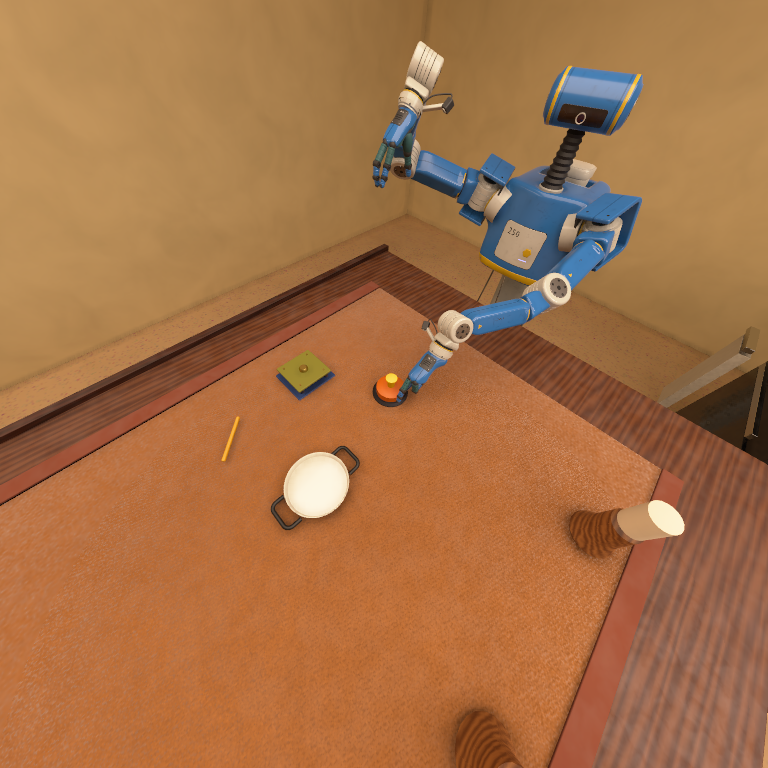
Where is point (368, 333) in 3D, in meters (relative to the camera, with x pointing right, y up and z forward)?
(-0.056, 0.183, 1.001)

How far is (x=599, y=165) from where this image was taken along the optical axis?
7.164 ft

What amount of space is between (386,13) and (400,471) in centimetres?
350.2

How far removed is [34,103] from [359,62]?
216.8cm

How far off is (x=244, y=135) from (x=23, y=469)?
2426 mm

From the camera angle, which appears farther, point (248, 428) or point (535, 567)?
point (248, 428)

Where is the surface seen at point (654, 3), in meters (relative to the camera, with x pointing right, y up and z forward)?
(1.612, 2.267, 1.644)

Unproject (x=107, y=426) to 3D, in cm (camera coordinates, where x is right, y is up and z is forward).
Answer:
(-74.8, -11.5, 74.6)

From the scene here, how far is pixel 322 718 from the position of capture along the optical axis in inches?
18.28

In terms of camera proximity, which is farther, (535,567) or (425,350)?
(425,350)

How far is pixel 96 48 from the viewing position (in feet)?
4.58

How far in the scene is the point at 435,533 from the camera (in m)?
0.63

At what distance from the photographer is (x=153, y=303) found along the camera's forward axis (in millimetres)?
2233

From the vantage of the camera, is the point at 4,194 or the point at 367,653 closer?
the point at 367,653

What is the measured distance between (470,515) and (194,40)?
2813 mm

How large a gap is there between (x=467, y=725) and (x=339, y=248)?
136.55 inches

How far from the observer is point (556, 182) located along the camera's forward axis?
2.957 ft

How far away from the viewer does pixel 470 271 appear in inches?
116.84

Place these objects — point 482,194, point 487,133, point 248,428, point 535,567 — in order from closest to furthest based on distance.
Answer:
point 535,567, point 248,428, point 482,194, point 487,133

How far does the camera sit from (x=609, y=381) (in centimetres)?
92.9

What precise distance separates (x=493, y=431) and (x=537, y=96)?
2.97 m

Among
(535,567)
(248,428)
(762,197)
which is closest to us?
(535,567)

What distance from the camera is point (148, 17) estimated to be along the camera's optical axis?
144.9 centimetres
